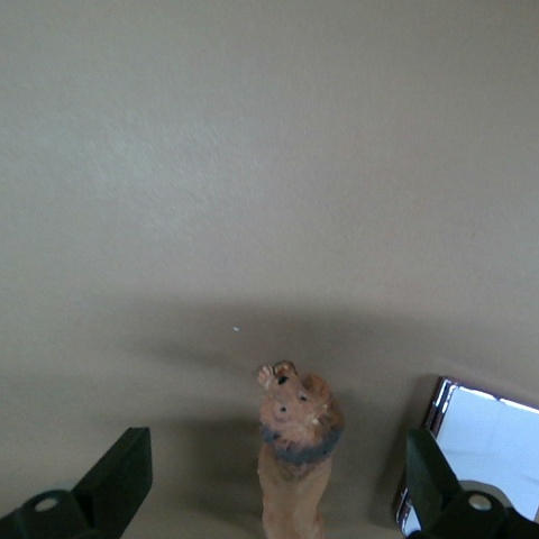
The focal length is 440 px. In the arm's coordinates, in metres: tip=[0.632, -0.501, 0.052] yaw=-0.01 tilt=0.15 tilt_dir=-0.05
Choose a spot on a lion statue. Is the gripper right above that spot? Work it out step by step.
Lion statue: at (297, 448)
Spot straight below the gripper: (280, 438)
Gap right in the image ≈ 0.005 m
Gap up in the image ≈ -0.001 m
Image right, in the arm's axes = (cos(yaw), sin(yaw)) = (cos(-0.01), sin(-0.01)) = (1.000, -0.010)
Image up, in the arm's axes = (-sin(yaw), cos(yaw)) = (0.010, 1.000)
Move = gap right × image right + gap up × image up = 0.005 × (1.000, -0.010) + (-0.001) × (0.010, 1.000) = (0.005, -0.001) m
Target = tip + move = (0.632, -0.501) + (0.005, -0.001) = (0.637, -0.502) m
Distance to move = √(0.005² + (-0.001)²) = 0.005 m
Lined up (within 0.02 m)? 0.005 < 0.02, so yes
